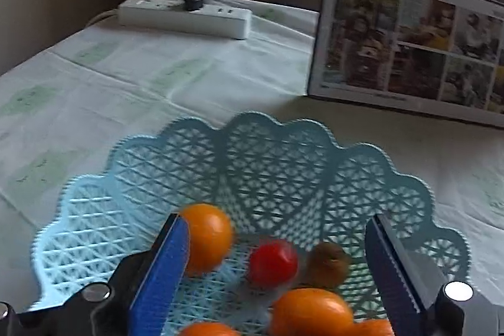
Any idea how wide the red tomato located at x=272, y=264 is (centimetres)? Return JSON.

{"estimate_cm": 2.6}

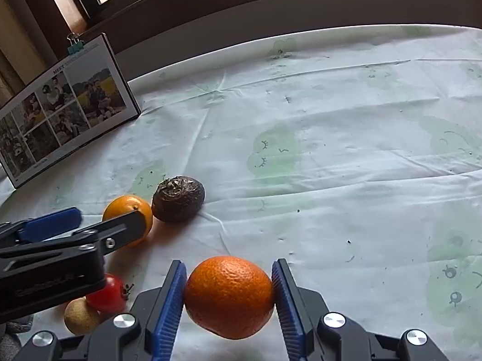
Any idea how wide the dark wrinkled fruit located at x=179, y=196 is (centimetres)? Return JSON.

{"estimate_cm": 3.8}

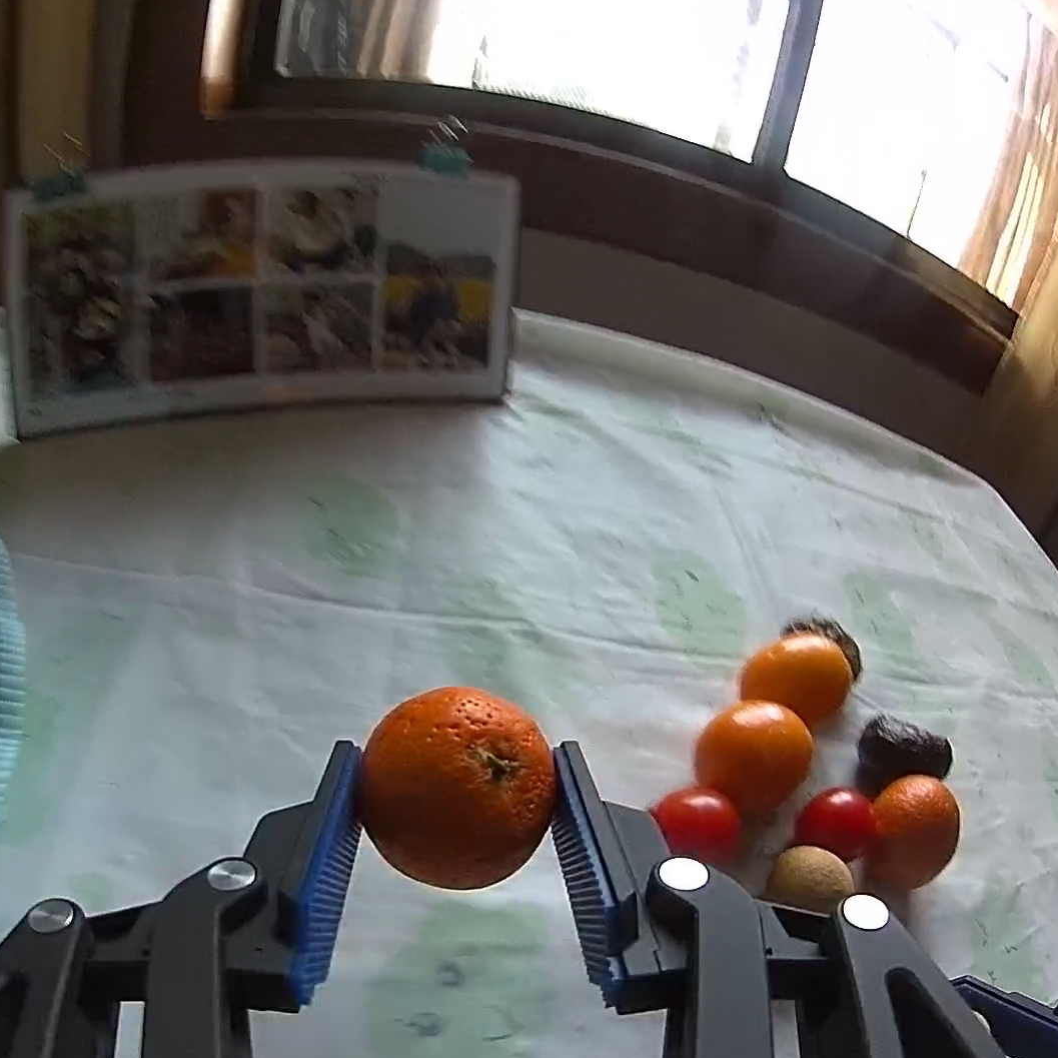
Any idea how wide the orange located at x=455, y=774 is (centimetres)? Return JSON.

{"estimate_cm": 3.5}

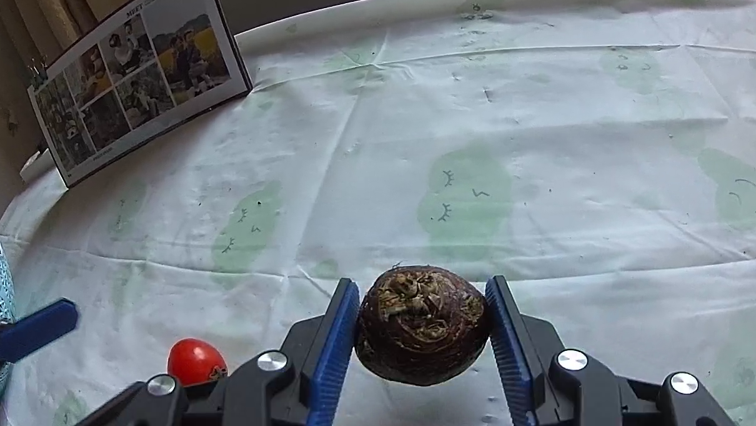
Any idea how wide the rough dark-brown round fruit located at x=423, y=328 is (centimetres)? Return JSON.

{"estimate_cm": 3.9}

